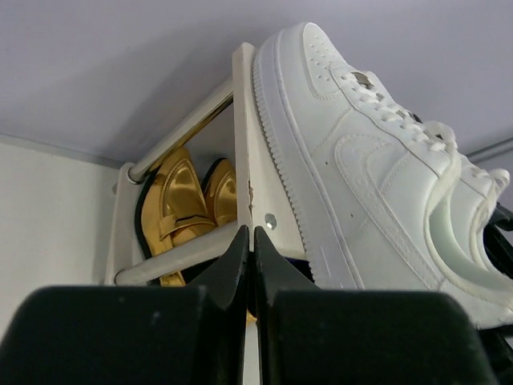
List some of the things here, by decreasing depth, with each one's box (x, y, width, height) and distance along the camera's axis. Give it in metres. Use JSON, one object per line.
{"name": "gold sandal", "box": [141, 148, 74, 138], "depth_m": 0.444}
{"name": "white shoe rack", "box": [105, 43, 200, 242], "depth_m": 0.237}
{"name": "white sneaker", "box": [253, 23, 260, 304], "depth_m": 0.214}

